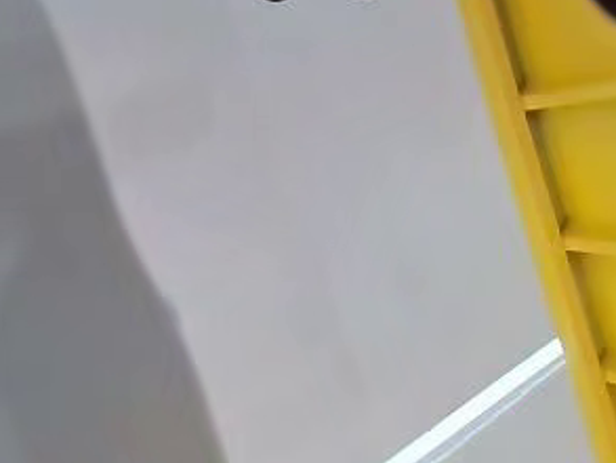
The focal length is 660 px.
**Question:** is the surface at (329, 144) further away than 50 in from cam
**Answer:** nope

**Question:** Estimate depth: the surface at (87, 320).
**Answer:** approx. 61.1 cm

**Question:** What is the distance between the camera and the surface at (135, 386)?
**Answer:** approx. 63.4 cm

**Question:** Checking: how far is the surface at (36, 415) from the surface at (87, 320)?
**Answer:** approx. 9.1 cm

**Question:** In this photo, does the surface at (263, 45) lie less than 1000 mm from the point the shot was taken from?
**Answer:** yep

